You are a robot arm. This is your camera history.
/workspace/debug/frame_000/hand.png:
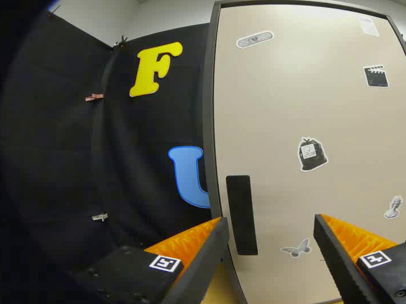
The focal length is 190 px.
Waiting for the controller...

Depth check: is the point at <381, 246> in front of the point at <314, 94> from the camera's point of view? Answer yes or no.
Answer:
Yes.
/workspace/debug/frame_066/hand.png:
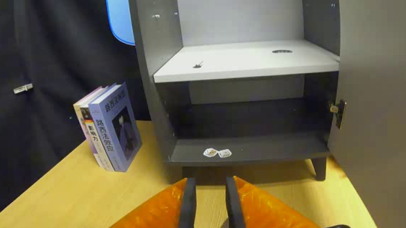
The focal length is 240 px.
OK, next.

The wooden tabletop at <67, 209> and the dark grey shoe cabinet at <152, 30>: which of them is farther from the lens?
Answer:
The wooden tabletop.
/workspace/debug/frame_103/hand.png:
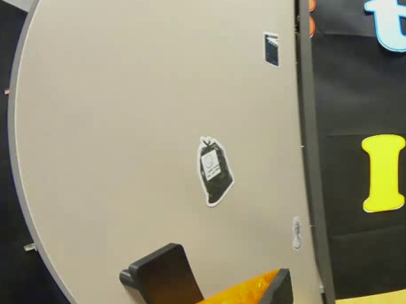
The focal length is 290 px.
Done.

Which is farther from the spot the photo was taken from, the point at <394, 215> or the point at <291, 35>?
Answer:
The point at <394, 215>.
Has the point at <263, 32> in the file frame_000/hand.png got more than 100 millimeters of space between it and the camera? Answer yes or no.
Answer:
Yes.
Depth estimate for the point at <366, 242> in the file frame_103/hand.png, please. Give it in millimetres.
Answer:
Approx. 844 millimeters.
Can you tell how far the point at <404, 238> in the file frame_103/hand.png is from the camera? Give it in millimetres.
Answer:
Approx. 803 millimeters.
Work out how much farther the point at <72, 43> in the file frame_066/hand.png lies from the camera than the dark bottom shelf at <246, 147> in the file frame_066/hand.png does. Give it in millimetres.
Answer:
Approx. 253 millimeters.
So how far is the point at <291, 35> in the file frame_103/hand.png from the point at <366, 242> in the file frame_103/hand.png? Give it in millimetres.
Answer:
Approx. 853 millimeters.
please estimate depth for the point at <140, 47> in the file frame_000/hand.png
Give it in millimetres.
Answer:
Approx. 789 millimeters.
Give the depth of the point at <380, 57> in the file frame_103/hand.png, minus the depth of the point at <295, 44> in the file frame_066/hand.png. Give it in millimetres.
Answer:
246 millimeters.
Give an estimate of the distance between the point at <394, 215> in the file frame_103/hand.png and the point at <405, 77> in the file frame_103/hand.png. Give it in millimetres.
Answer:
Approx. 561 millimeters.
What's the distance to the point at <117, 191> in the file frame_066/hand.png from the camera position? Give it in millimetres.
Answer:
Approx. 550 millimeters.
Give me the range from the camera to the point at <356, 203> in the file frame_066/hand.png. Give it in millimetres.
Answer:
Approx. 392 millimeters.
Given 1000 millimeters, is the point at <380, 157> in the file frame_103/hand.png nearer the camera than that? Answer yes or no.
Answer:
Yes.
